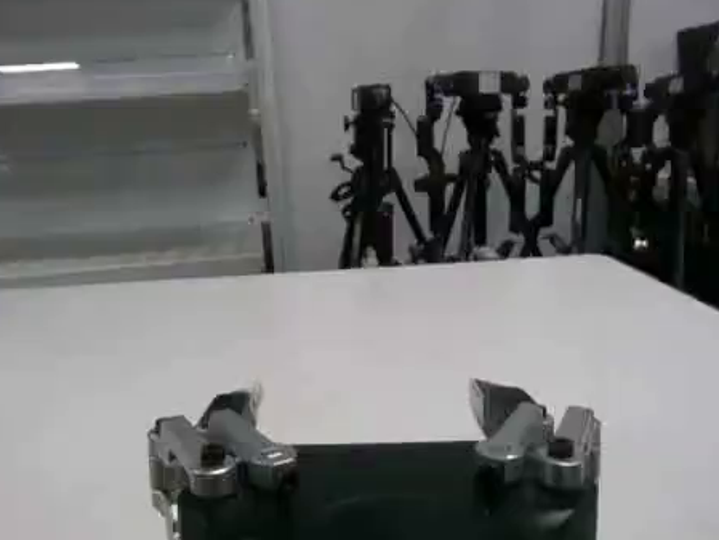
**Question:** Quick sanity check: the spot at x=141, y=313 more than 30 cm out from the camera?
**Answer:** Yes

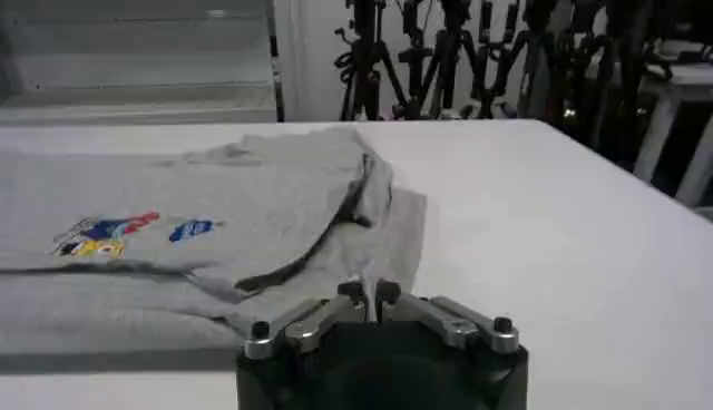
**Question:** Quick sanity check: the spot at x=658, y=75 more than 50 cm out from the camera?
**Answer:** Yes

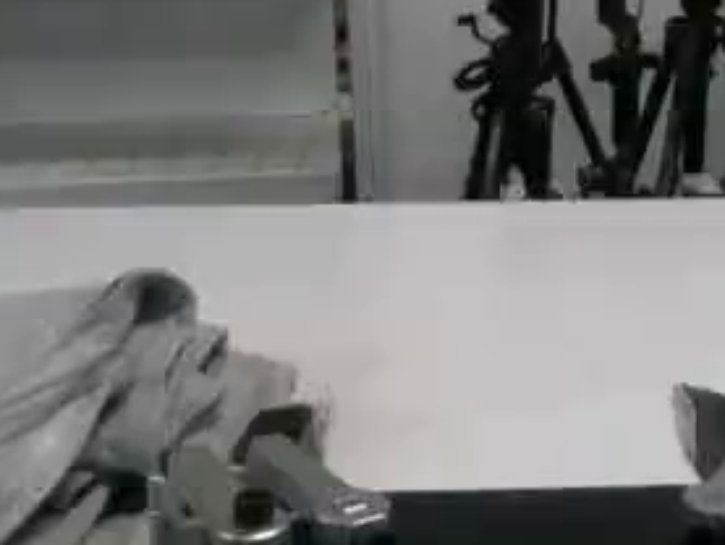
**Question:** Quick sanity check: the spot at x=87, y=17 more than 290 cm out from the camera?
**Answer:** No

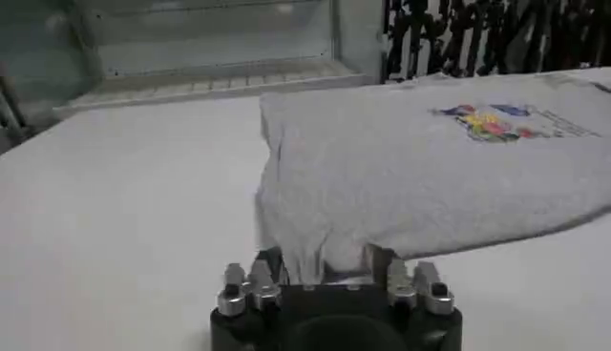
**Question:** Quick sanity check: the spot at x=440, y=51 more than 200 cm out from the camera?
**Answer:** No

